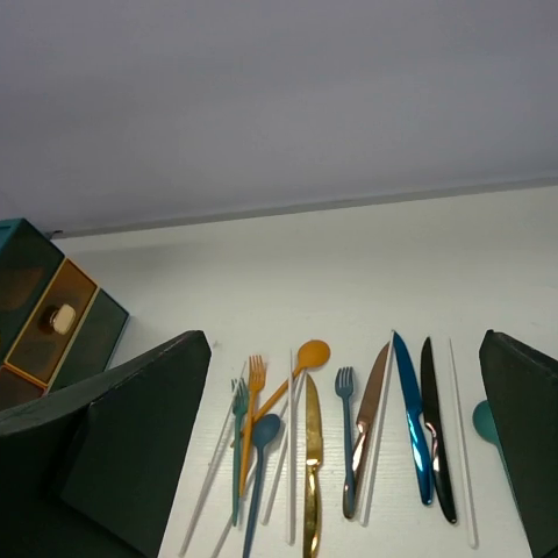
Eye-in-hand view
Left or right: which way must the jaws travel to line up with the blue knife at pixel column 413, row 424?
Right.
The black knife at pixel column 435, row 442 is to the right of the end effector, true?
Yes.
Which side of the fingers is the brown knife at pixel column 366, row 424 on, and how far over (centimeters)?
2.9 centimeters to the right.
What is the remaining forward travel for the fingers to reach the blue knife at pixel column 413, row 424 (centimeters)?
13.5 centimeters.
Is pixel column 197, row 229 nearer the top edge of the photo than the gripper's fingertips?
Yes.
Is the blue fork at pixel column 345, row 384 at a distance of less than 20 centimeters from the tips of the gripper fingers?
No.
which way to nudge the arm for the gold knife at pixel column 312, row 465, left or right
Left.
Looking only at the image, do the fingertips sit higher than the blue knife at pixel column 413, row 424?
Yes.
